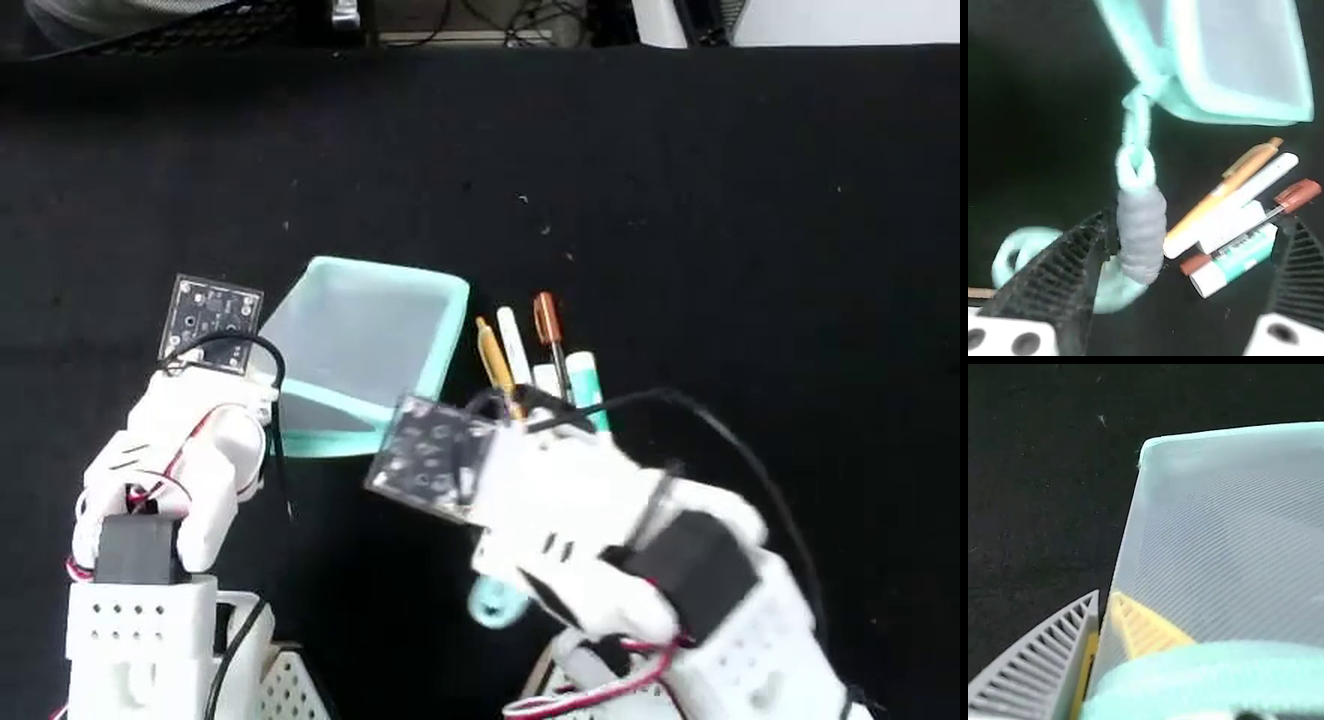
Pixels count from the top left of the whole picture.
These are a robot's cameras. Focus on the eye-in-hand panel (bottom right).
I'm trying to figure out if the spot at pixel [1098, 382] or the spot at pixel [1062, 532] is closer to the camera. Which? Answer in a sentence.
Checking the spot at pixel [1098, 382] against the spot at pixel [1062, 532], the one with less depth is the spot at pixel [1062, 532].
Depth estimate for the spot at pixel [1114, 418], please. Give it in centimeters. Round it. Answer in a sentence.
The spot at pixel [1114, 418] has a depth from the camera of 26 cm.
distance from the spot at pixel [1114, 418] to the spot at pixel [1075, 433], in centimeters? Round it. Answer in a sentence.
A string stretched from the spot at pixel [1114, 418] to the spot at pixel [1075, 433] would measure 3 cm.
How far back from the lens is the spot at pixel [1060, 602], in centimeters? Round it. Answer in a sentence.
From the viewpoint of this photo, the spot at pixel [1060, 602] is 22 cm away.
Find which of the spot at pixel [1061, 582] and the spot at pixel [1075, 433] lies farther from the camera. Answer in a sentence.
Given the spot at pixel [1061, 582] and the spot at pixel [1075, 433], the farther one from the lens is the spot at pixel [1075, 433].
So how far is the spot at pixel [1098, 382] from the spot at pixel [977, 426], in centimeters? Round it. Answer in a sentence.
The Euclidean distance from the spot at pixel [1098, 382] to the spot at pixel [977, 426] measures 9 cm.
